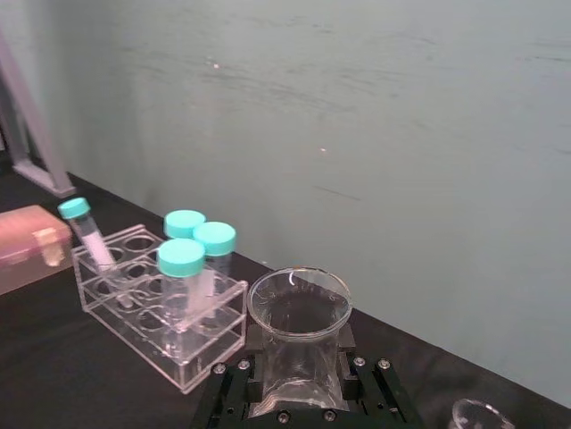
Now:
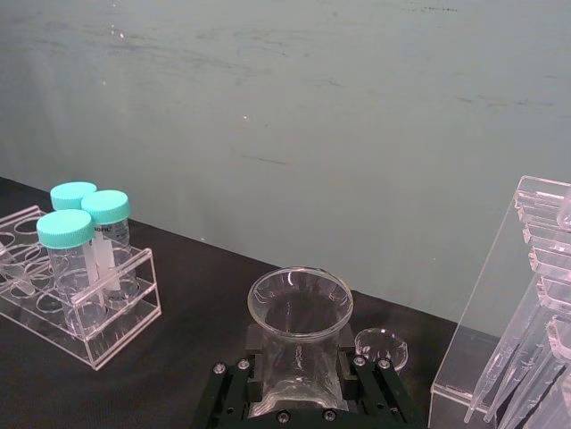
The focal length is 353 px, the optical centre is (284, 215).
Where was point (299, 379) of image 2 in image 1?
moved
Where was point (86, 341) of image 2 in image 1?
[181, 365]
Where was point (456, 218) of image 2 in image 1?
[544, 277]
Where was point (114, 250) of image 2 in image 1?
[213, 279]
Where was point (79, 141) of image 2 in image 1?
[163, 157]
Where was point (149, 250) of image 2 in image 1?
[244, 283]
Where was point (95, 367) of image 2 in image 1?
[184, 391]
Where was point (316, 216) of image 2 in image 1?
[385, 255]
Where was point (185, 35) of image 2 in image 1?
[275, 69]
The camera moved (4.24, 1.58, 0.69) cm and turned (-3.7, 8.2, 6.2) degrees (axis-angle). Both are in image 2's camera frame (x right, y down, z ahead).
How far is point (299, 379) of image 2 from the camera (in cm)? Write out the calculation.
Same point in image 1: it moved, so can't triangulate
Depth by eye ≈ 14.4 cm
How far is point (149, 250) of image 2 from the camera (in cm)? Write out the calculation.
Same point in image 1: (244, 283)
Lens distortion: small
Corrected for the turn = (244, 283) rotated by (3.7, -8.2, -6.2) degrees = (199, 268)
Parallax in x = 199 − 149 = 50 px
Pixels from centre = 199 − 284 = -85 px
Depth = (focal length × move right − pixels from centre × move ahead) ÷ parallax = (353 × 4.24 − (-85) × 0.69) ÷ 50 = (1496.72 − (-58.65)) ÷ 50 = 1555.37 ÷ 50 = 31.1 cm
